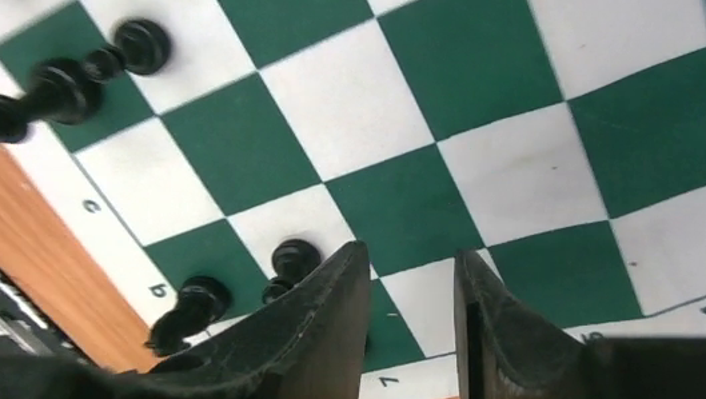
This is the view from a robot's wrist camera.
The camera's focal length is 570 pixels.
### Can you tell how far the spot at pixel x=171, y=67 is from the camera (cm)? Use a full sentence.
The camera sees the spot at pixel x=171, y=67 at a depth of 16.8 centimetres.

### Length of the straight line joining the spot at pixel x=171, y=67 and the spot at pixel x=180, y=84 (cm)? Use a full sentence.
distance from the spot at pixel x=171, y=67 to the spot at pixel x=180, y=84 is roughly 0.5 centimetres

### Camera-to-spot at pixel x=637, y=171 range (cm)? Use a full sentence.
In camera coordinates, the spot at pixel x=637, y=171 has a depth of 14.5 centimetres.

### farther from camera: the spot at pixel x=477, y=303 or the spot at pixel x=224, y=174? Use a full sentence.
Of the spot at pixel x=477, y=303 and the spot at pixel x=224, y=174, the one sitting further away is the spot at pixel x=224, y=174.

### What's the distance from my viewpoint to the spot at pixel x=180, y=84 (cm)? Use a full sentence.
The z-distance from the camera to the spot at pixel x=180, y=84 is 17.0 centimetres.

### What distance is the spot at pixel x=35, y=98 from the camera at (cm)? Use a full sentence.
From the viewpoint of this photo, the spot at pixel x=35, y=98 is 16.4 centimetres away.

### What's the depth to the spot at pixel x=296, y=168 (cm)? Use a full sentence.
The photo places the spot at pixel x=296, y=168 at a depth of 17.4 centimetres.

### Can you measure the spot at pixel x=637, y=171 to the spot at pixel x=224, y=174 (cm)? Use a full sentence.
The segment joining the spot at pixel x=637, y=171 and the spot at pixel x=224, y=174 has a length of 12.0 centimetres.

